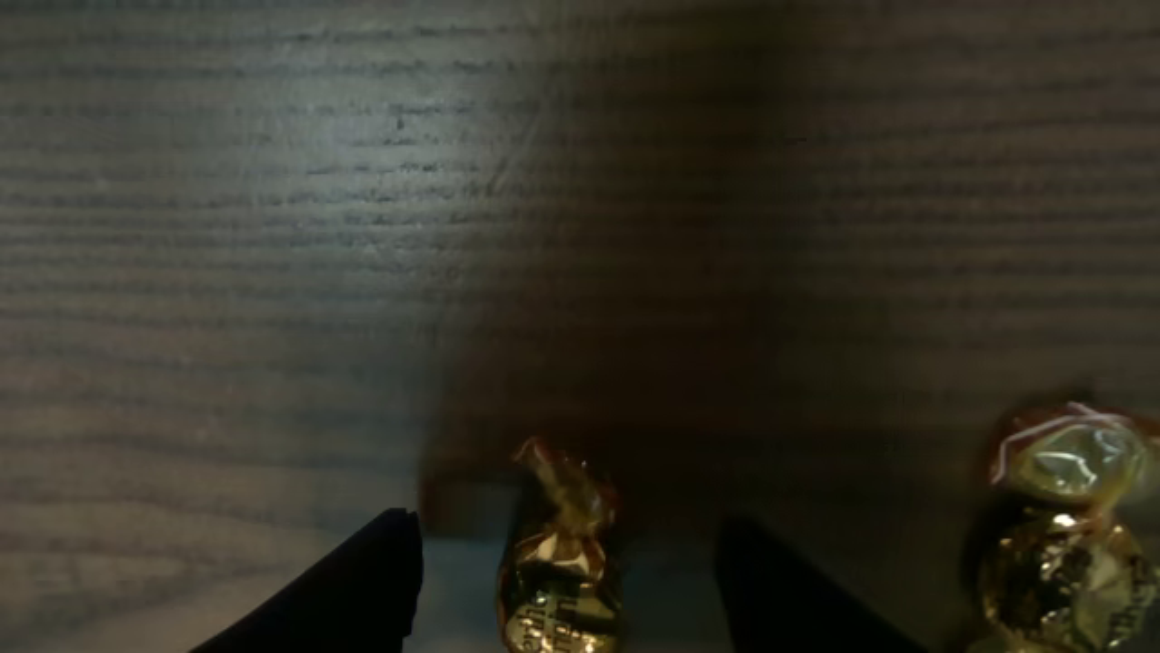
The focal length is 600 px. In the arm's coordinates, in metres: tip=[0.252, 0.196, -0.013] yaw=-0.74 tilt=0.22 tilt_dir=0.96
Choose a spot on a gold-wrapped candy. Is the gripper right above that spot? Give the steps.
Gold-wrapped candy: pixel (557, 568)
Where the gripper would land: (578, 514)
Offset right in the picture ≈ -0.003 m
Offset up in the picture ≈ -0.004 m
Picture right, in the arm's axes = (cos(yaw), sin(yaw)) = (cos(-0.74), sin(-0.74)) = (0.738, -0.674)
Picture up, in the arm's axes = (-sin(yaw), cos(yaw)) = (0.674, 0.738)
Move = offset right × picture right + offset up × picture up = -0.003 × (0.738, -0.674) + (-0.004) × (0.674, 0.738) = (-0.005, -0.001) m
New position = tip + move = (0.252, 0.196) + (-0.005, -0.001) = (0.247, 0.195) m
Length of the move = √((-0.005)² + (-0.001)²) = 0.005 m
Lined up (within 0.02 m)? 0.005 < 0.02, so yes
